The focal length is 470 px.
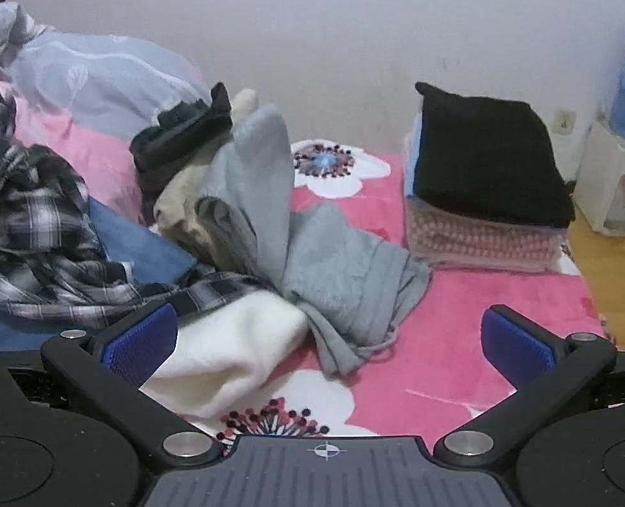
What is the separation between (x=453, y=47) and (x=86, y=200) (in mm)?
1307

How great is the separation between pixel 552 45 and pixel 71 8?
5.652 ft

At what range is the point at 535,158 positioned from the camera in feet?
2.314

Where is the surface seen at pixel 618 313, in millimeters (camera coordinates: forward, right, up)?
(1280, 954, -215)

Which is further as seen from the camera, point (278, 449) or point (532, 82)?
point (532, 82)

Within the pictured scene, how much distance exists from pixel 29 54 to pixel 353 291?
2.082ft

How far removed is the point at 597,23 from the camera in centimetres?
125.3

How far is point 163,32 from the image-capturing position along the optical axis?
4.853ft

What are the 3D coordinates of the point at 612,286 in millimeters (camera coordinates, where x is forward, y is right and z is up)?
(1367, 990, -137)

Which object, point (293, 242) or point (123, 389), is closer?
point (123, 389)

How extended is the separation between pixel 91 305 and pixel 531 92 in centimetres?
155.7

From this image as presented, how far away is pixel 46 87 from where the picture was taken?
2.034ft

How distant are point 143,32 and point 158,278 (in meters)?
1.299

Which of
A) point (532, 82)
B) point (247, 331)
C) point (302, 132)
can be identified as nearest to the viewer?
point (247, 331)

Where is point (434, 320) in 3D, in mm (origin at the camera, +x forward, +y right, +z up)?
(627, 162, -92)

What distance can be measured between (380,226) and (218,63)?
1.055m

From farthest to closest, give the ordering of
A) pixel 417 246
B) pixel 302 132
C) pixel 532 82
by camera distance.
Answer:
pixel 302 132 → pixel 532 82 → pixel 417 246

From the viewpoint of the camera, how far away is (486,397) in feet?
1.723

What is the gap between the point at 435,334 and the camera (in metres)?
0.607

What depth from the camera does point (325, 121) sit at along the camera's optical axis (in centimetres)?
164.9

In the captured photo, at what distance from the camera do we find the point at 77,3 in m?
1.421

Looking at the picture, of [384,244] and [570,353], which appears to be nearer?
[570,353]

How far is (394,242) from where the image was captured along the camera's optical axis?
768 mm
